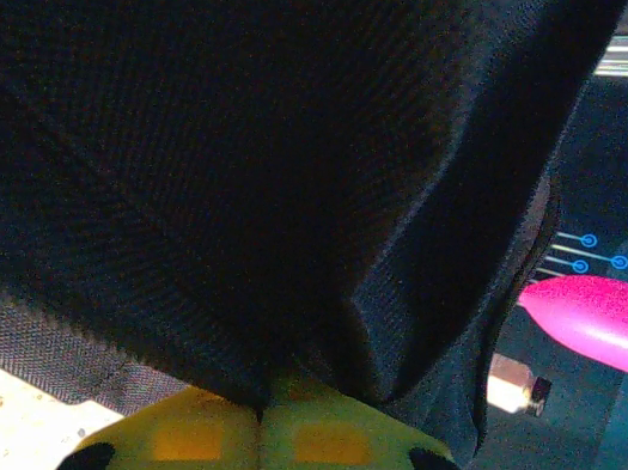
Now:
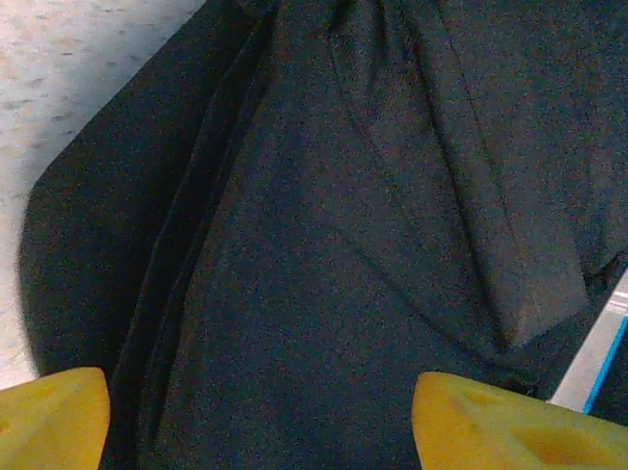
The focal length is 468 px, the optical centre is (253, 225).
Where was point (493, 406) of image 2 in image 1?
on the gripper
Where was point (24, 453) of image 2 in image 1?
on the gripper
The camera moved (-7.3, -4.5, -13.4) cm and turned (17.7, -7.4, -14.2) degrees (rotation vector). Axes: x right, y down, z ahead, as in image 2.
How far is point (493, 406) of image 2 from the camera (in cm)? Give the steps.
Same point in image 1: it moves with the camera, so can't triangulate
Depth by eye ≈ 7.4 cm
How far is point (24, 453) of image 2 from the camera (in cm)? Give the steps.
Same point in image 1: it moves with the camera, so can't triangulate
Depth by eye ≈ 6.3 cm
